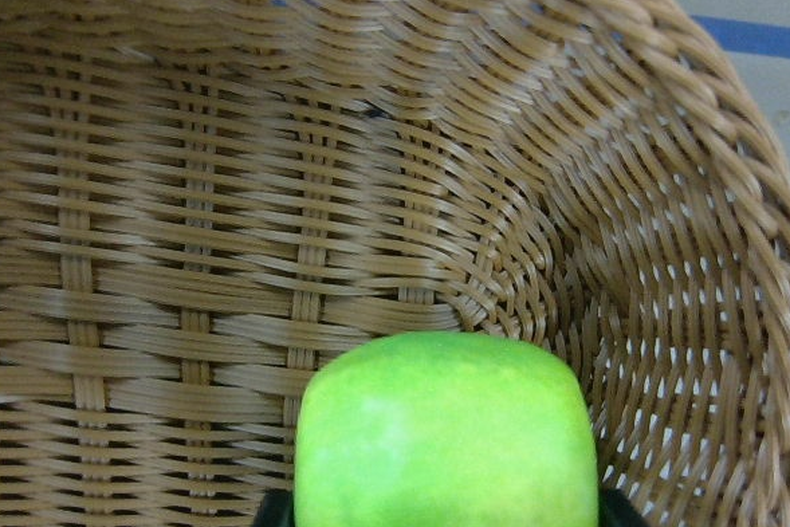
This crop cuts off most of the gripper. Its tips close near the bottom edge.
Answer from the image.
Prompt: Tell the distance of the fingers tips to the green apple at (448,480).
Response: The green apple at (448,480) sits 34 millimetres from the gripper's fingertips.

